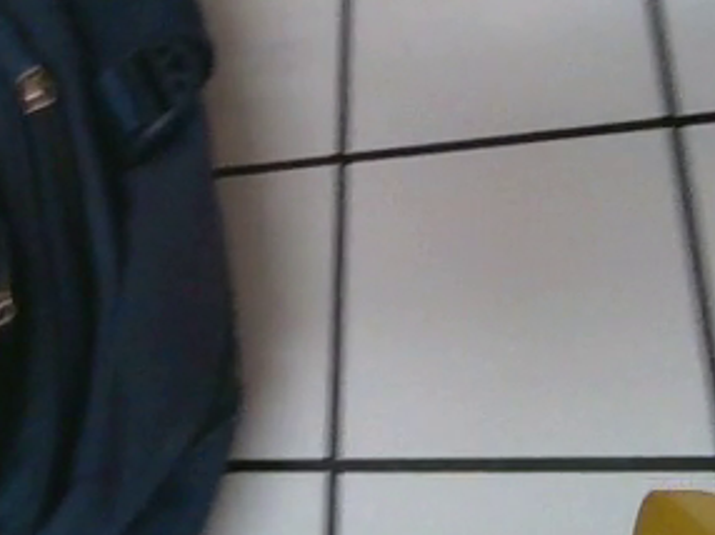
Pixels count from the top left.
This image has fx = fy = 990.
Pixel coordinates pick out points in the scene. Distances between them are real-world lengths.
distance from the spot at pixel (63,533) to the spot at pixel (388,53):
192 millimeters
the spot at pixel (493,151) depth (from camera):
314 millimeters
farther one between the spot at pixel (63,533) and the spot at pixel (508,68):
The spot at pixel (508,68)
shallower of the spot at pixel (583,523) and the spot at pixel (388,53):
The spot at pixel (583,523)
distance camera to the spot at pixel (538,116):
316 millimeters
